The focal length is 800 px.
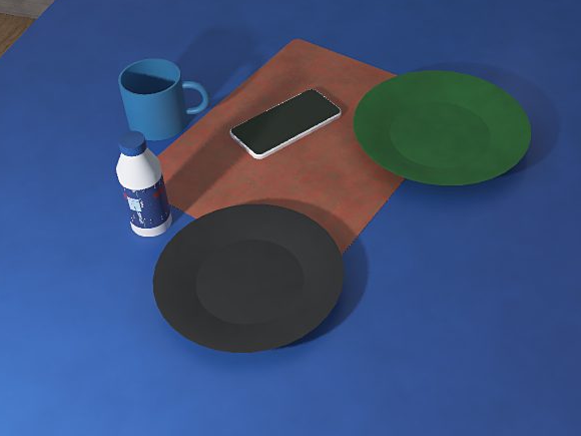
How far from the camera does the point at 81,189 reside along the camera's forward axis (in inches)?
42.00

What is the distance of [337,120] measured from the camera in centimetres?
114.2

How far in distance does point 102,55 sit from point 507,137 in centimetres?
64.1

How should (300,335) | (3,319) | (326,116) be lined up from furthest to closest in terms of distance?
(326,116) > (3,319) > (300,335)

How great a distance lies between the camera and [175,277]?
0.942 m

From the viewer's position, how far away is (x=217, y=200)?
41.00 inches

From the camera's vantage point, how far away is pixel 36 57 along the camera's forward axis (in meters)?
1.276

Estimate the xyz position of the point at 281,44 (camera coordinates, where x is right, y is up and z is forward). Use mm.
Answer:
(-14, 278, 1278)

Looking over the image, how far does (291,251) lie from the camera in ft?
3.188

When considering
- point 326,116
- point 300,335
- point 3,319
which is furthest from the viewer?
point 326,116

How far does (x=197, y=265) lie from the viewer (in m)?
0.961

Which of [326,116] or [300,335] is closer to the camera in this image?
[300,335]

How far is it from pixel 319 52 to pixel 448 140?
28.2cm

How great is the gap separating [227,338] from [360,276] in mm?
178

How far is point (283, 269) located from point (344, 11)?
56.9 centimetres

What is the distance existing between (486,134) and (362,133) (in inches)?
6.92

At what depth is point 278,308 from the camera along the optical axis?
91.4 centimetres

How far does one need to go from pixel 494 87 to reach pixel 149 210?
52.9 centimetres

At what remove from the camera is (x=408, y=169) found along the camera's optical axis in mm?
1047

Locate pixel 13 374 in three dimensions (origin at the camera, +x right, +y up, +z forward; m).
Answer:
(-0.298, -0.168, 0.876)

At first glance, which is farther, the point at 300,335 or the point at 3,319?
the point at 3,319

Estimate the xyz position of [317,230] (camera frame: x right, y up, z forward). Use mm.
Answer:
(33, -15, 976)
